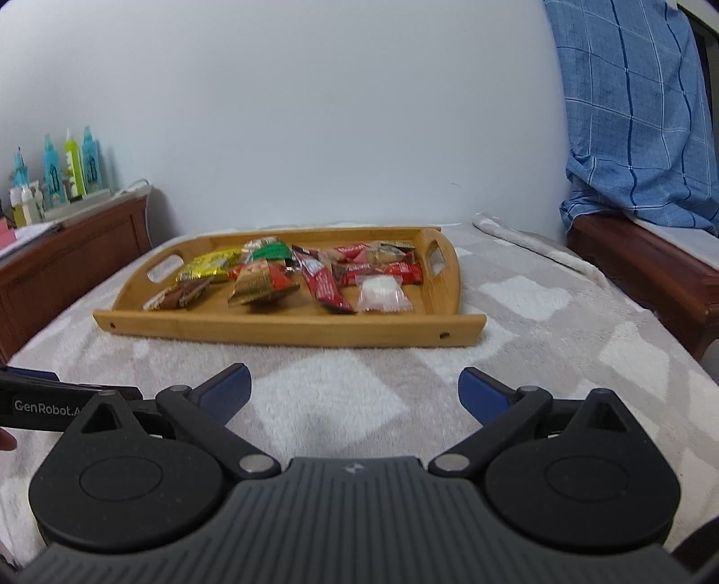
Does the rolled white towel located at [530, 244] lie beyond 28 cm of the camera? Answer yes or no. Yes
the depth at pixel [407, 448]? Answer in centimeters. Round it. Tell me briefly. The picture puts pixel [407, 448] at a depth of 18 cm.
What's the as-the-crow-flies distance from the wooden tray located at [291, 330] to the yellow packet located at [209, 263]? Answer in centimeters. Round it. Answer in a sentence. From the wooden tray located at [291, 330] to the yellow packet located at [209, 263] it is 19 cm.
